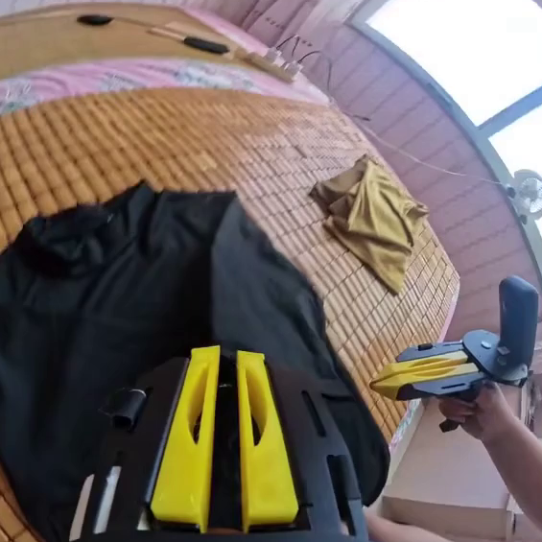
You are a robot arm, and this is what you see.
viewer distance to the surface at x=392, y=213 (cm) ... 59.3
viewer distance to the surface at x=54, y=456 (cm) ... 14.0
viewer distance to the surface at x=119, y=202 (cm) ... 30.3
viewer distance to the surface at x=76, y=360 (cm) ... 19.6
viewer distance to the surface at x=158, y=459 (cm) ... 5.6
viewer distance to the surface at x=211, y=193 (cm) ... 39.5
